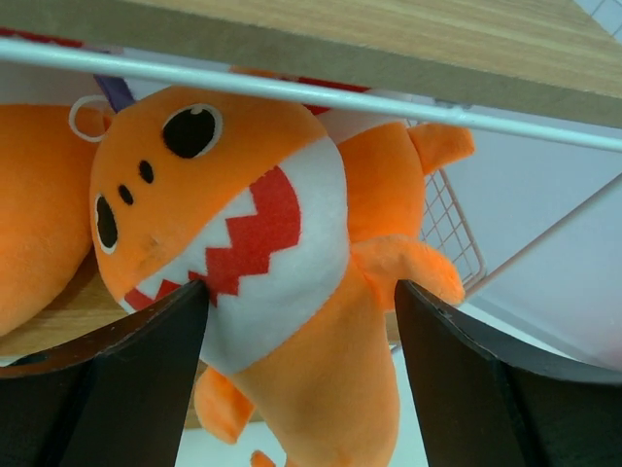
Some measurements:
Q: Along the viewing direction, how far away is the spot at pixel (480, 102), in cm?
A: 8.8
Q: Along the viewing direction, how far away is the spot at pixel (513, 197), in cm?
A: 44.9
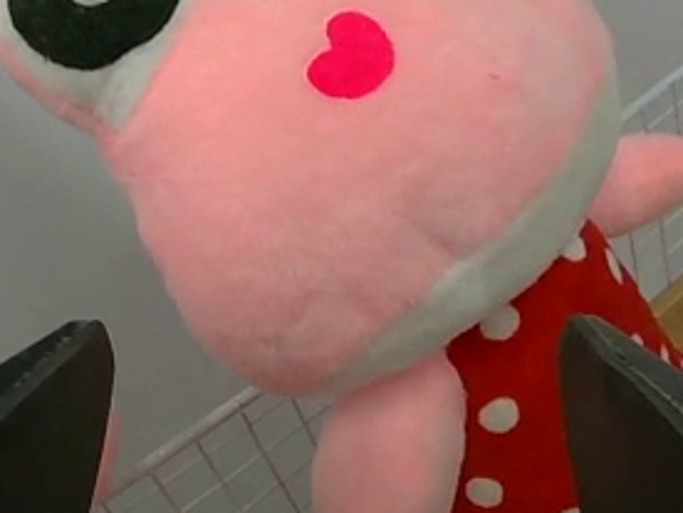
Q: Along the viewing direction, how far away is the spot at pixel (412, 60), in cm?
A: 16.2
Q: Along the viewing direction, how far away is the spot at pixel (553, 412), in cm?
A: 20.3
